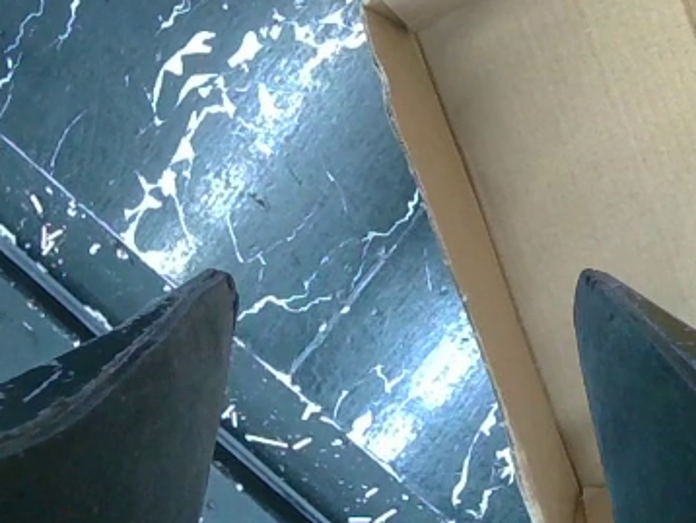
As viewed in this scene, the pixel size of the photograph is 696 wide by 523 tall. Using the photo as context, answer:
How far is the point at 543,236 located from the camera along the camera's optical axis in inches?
9.96

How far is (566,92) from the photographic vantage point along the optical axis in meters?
0.243

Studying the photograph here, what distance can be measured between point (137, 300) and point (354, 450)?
0.104 m

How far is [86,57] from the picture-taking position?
0.291 metres

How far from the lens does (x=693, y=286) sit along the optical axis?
242 millimetres

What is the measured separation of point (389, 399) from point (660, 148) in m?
0.129

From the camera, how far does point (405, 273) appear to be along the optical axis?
0.271 meters

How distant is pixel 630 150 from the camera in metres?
0.240

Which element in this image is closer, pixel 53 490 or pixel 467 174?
pixel 53 490

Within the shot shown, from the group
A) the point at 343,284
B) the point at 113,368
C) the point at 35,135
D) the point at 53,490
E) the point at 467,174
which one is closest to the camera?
the point at 53,490

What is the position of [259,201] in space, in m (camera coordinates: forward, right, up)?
(0.281, -0.032, 0.022)

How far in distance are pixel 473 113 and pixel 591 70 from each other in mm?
41

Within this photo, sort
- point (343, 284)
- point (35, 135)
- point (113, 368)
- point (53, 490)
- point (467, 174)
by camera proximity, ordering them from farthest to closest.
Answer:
point (35, 135) → point (343, 284) → point (467, 174) → point (113, 368) → point (53, 490)

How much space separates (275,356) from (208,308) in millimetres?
159

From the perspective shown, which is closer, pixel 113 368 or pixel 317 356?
pixel 113 368

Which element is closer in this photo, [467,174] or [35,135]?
[467,174]

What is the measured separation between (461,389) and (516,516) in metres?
0.049

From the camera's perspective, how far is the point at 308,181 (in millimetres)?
275

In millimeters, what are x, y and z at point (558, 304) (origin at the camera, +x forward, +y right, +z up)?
(255, 72, -14)

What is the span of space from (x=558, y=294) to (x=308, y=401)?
10.0 cm

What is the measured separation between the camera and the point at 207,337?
0.131 m

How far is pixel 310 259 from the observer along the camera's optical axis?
0.918 ft

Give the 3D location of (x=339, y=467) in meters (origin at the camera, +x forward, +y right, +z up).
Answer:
(0.307, -0.003, -0.080)
